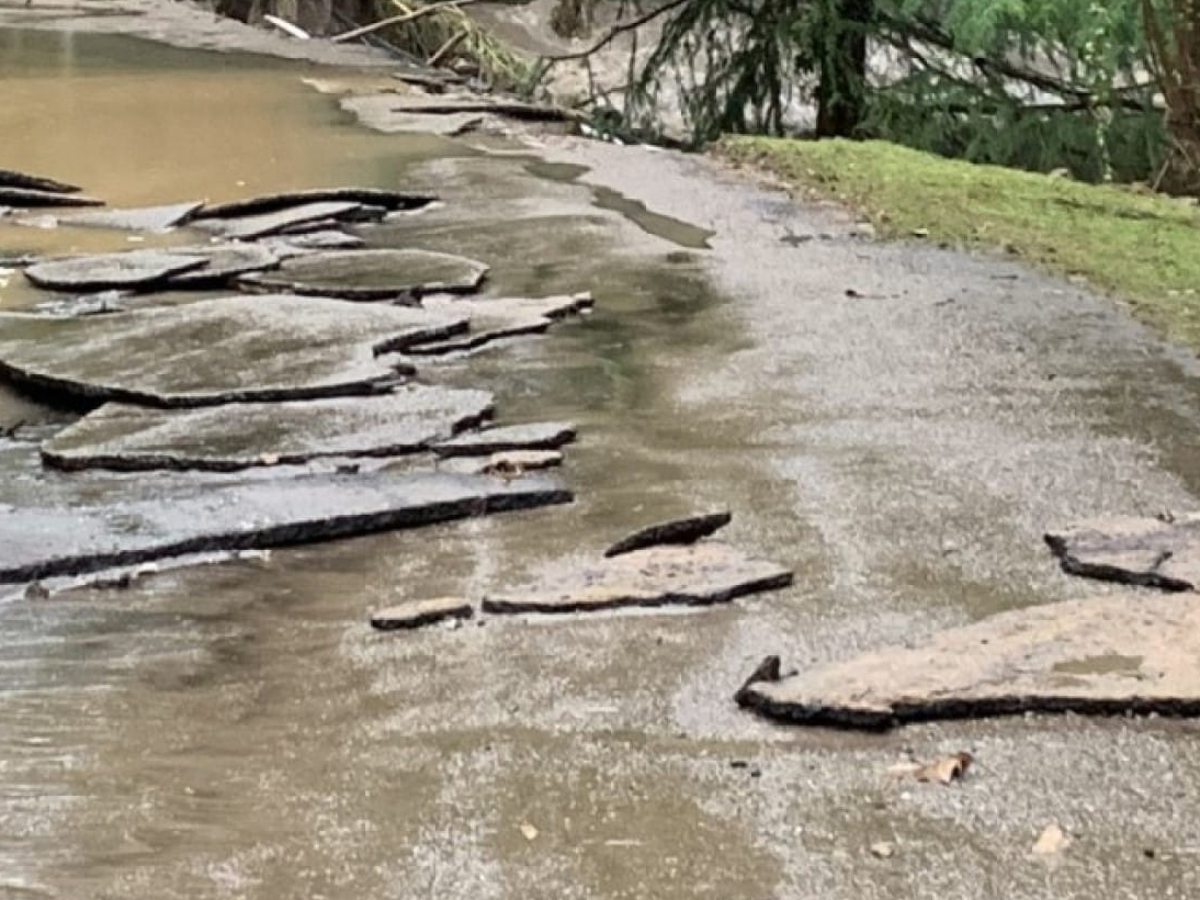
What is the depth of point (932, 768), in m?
4.22
